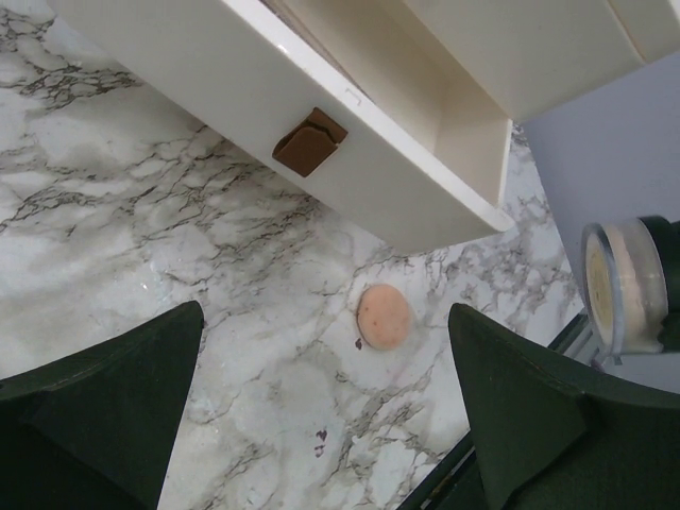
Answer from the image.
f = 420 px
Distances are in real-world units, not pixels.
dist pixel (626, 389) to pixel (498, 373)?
Around 1.3 inches
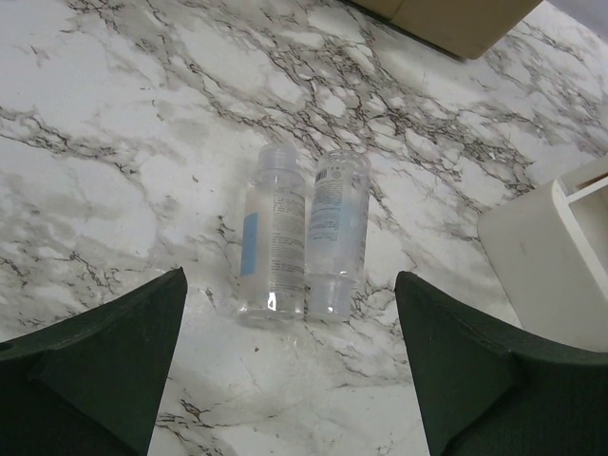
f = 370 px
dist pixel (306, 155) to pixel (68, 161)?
Around 6.6 inches
